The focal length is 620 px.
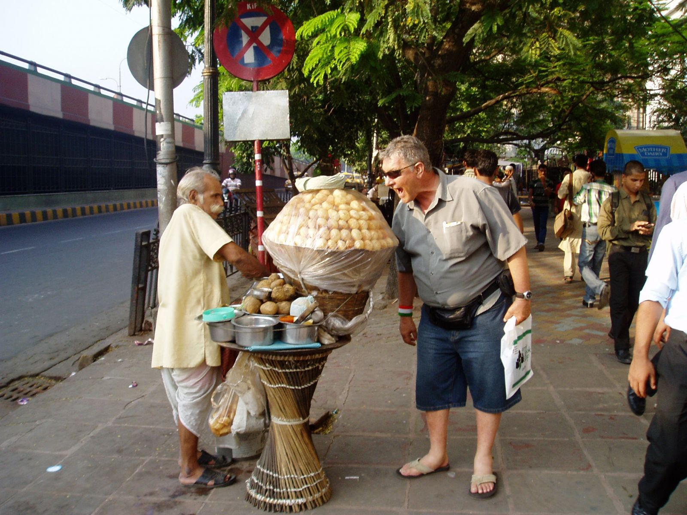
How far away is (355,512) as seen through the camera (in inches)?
118

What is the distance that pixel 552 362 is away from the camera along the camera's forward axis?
521cm

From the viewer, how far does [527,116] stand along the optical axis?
15398mm

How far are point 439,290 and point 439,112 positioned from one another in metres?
4.15

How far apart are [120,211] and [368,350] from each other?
21535 mm

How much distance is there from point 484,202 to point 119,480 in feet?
8.00

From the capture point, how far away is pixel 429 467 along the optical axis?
131 inches

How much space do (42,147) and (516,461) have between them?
71.5ft

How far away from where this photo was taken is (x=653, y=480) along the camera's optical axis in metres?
2.63

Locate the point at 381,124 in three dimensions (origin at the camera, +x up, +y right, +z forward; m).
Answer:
(2.69, 0.76, 12.66)

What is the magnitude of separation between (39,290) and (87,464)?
19.5 ft

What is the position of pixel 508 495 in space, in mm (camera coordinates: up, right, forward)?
(-1189, 822, 3121)

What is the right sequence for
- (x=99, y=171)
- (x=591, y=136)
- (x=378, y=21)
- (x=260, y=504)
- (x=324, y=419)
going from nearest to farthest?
(x=260, y=504) → (x=324, y=419) → (x=378, y=21) → (x=591, y=136) → (x=99, y=171)

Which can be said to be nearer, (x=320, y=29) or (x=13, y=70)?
(x=320, y=29)

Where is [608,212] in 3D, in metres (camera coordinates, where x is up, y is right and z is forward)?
(0.39, 2.28, 5.37)

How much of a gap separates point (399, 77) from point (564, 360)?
551 cm

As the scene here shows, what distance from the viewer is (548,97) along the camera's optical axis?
48.3 feet

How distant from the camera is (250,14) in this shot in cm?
520

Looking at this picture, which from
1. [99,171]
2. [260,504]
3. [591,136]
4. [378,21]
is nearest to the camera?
[260,504]

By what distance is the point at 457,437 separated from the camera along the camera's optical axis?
383cm

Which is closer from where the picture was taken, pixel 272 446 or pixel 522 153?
pixel 272 446

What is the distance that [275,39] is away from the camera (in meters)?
5.23

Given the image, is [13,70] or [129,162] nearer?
[13,70]
